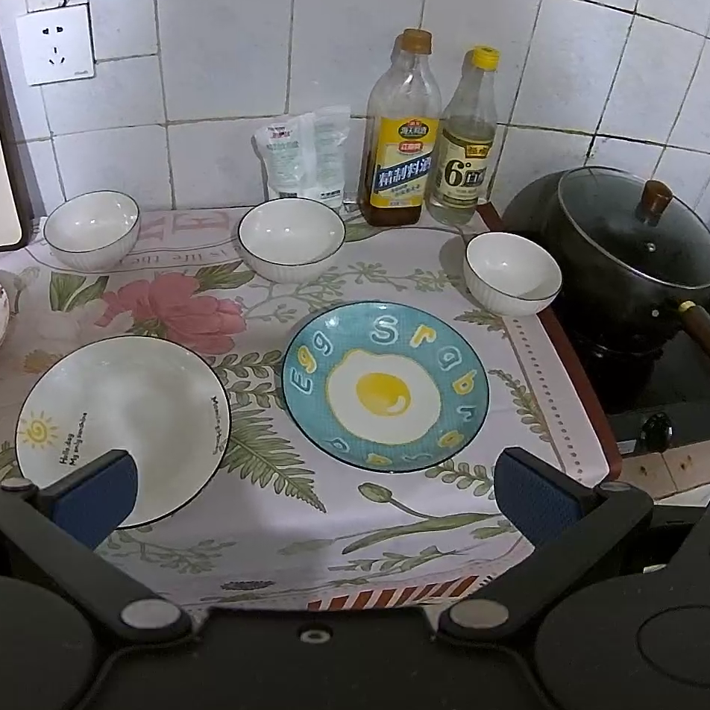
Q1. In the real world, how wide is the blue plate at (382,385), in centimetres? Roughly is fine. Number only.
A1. 20

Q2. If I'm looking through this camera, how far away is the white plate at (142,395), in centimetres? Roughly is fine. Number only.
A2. 52

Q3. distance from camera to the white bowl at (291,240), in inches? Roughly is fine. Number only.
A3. 26

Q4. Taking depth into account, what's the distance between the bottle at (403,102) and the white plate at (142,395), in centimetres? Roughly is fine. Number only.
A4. 43

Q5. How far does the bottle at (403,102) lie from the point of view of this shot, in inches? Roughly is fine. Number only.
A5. 24

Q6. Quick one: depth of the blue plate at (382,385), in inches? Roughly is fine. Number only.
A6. 22

